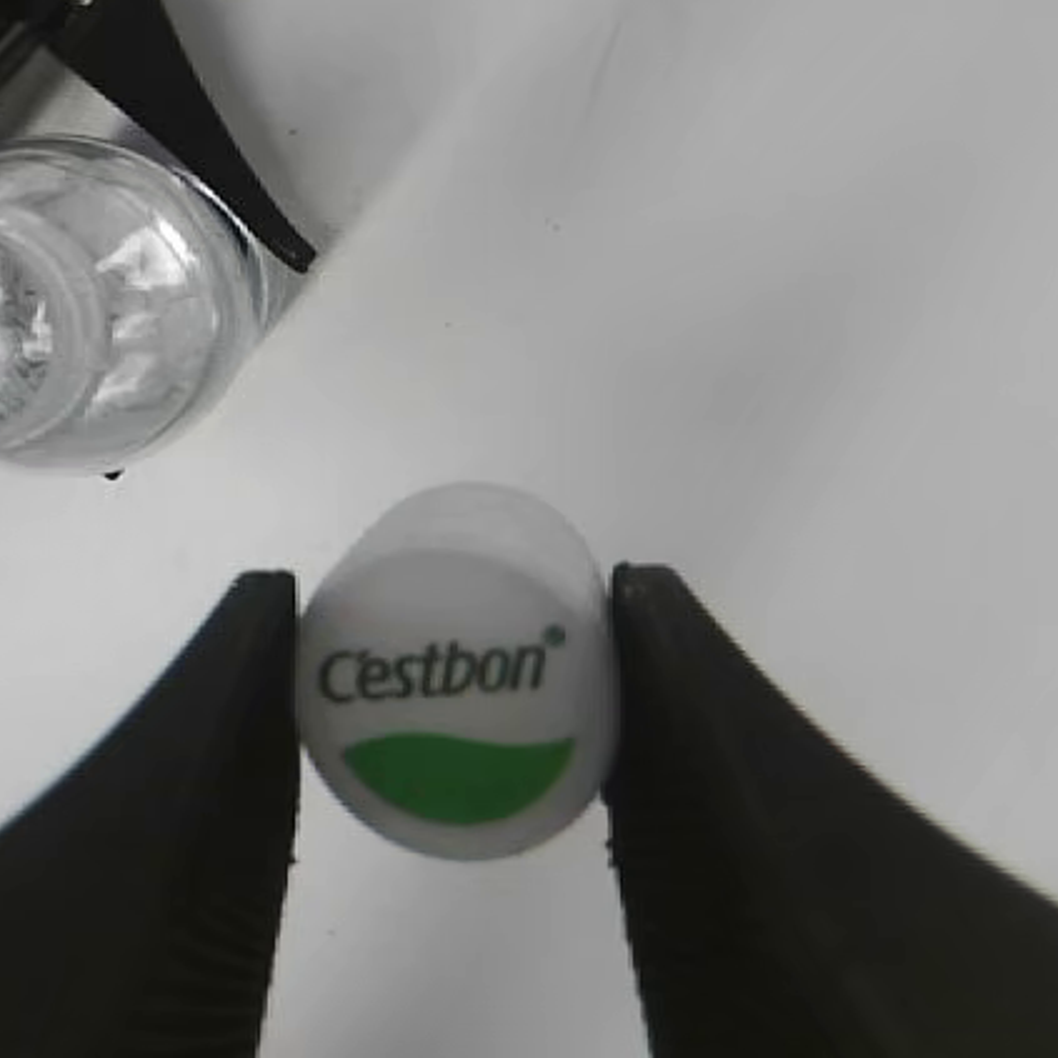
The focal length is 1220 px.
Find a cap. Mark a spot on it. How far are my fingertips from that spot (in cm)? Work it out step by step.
Where the fingertips would meet: at (459, 669), depth ≈ 12.1 cm
Cap: at (458, 706), depth ≈ 10.4 cm
Forward = object depth − fingertip depth = 10.4 − 12.1 = -1.7 cm
Right of the fingertips ≈ 0.0 cm
Down from the fingertips ≈ 0.0 cm
Distance = √(forward² + right² + down²) = √((-1.7)² + 0.0² + 0.0²) = 1.7 cm
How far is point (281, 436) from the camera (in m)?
0.32
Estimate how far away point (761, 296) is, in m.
0.32
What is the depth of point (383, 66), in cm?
30.5
